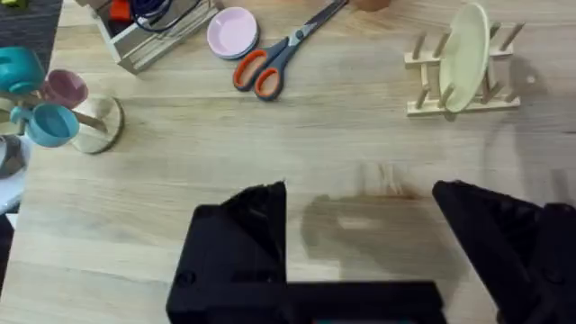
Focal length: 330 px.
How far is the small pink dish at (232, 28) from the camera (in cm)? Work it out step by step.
Physical span ≈ 8.0 cm
Edges: (209, 46), (255, 19)
Span in the image = √((255 - 209)² + (46 - 19)²) = 53 px
Depth = focal length · physical span / span in the image = 330 · 8.0 / 53 = 49.8 cm
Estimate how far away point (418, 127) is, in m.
0.423
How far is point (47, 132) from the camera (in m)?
0.422
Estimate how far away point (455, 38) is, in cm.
37.4
